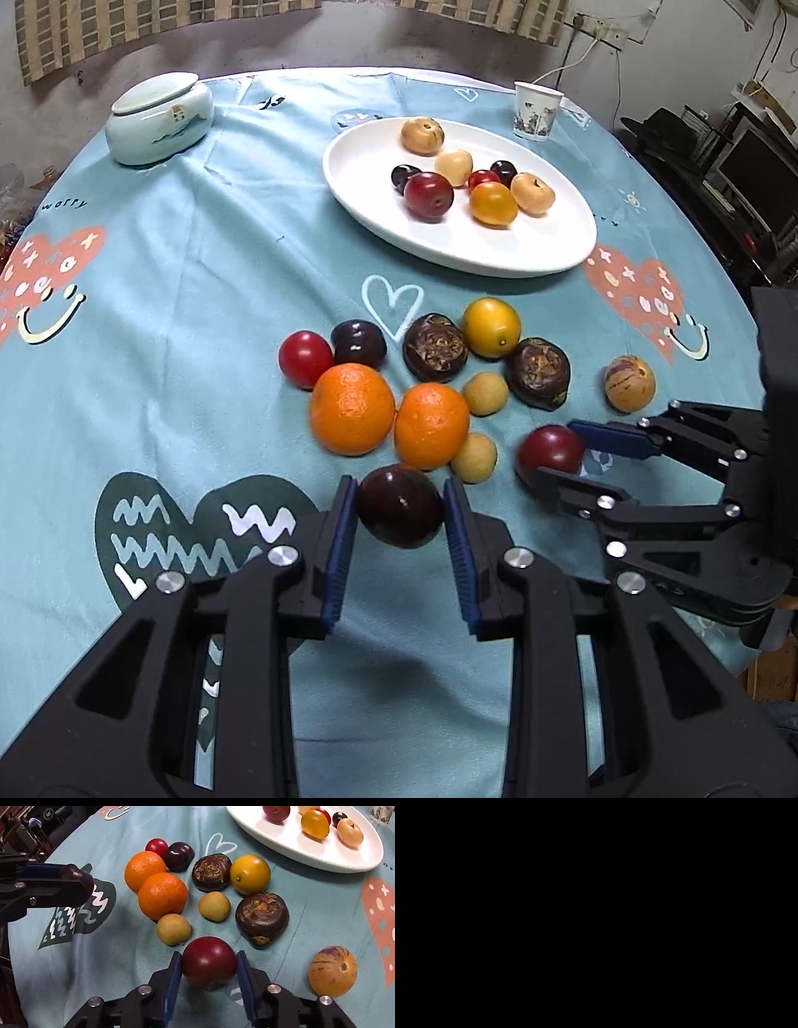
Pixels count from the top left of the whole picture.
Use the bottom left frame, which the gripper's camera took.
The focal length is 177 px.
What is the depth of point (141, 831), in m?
0.246
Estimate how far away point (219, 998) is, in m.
0.126
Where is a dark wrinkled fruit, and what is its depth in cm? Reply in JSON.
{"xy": [262, 919], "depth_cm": 13.1}
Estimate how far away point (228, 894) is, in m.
0.171
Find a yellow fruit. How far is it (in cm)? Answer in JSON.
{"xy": [250, 873], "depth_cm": 14.3}
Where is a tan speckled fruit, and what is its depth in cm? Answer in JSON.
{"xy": [332, 971], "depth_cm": 9.5}
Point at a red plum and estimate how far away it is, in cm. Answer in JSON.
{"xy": [209, 962], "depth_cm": 11.1}
